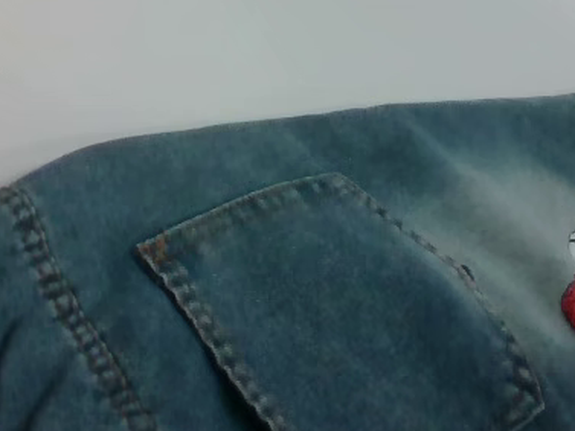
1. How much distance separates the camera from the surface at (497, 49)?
20.4 in
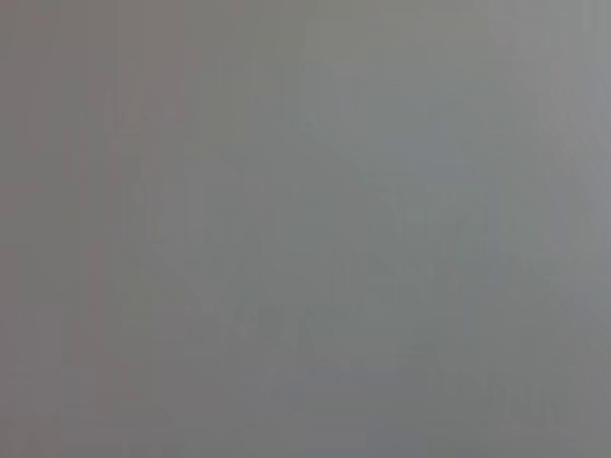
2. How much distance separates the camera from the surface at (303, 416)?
12.4 in
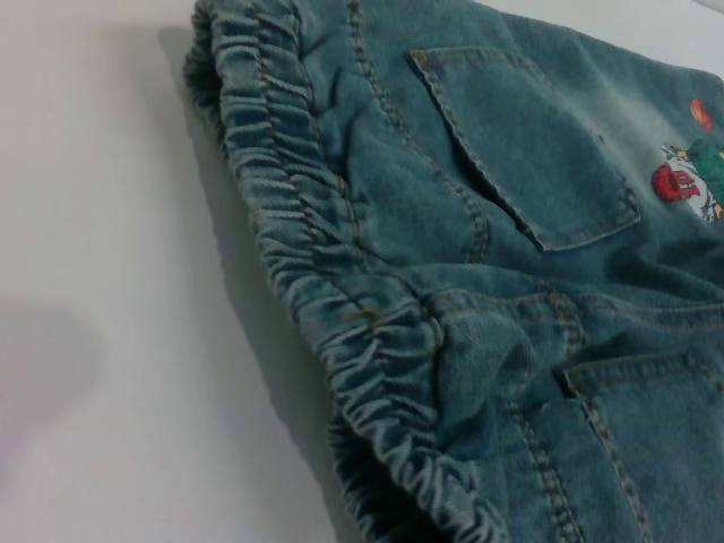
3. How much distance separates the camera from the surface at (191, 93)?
10.4 in
